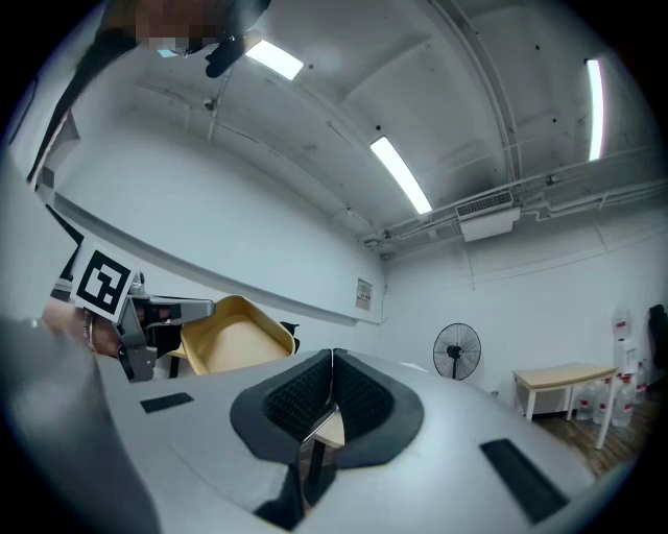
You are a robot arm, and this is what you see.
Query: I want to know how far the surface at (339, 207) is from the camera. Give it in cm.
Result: 255.7cm
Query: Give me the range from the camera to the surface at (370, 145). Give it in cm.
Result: 132.3cm
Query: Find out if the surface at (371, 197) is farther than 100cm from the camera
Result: yes
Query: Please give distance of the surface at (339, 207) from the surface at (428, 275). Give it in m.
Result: 2.160m
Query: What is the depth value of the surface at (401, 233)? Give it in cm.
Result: 293.1cm
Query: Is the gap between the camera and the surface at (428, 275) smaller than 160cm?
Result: no
